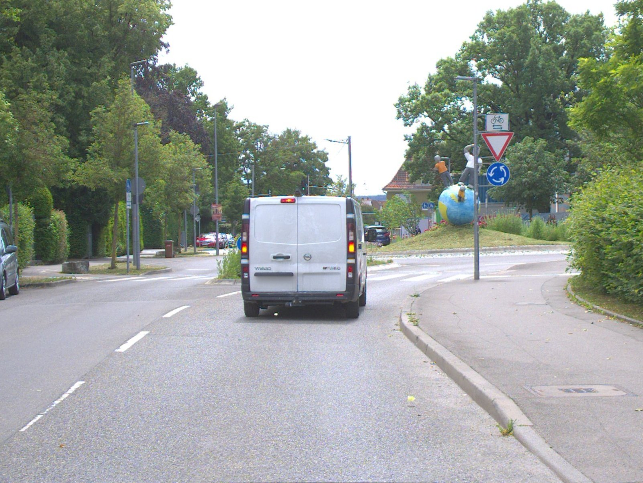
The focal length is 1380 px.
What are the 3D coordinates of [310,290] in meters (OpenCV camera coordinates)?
(-0.17, 0.74, 20.92)

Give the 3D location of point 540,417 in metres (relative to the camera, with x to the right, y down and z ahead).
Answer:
(1.63, 1.30, 10.27)

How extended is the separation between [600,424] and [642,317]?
31.3ft

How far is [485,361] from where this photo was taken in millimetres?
14059

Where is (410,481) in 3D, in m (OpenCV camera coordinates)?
(0.54, 1.42, 8.25)

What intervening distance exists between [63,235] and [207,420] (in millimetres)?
48648

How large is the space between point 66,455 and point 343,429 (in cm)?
220

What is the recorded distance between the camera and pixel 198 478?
8264 mm

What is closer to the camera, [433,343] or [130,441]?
[130,441]

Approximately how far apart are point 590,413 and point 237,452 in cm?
279

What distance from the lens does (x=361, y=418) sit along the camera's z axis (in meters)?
10.8

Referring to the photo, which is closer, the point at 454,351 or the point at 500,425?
the point at 500,425

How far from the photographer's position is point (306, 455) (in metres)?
9.14

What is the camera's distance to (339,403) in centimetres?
1164

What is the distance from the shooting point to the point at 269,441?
9.63 metres

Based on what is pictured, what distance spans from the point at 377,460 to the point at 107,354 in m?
7.34

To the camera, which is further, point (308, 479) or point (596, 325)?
point (596, 325)

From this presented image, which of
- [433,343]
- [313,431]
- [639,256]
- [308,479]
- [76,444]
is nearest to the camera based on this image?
[308,479]

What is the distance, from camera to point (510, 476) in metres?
8.34

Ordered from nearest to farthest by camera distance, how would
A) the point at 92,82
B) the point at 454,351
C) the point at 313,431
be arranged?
the point at 313,431 → the point at 454,351 → the point at 92,82

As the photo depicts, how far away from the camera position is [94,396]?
1212cm

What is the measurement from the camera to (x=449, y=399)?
1205 cm

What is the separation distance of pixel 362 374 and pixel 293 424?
350 centimetres
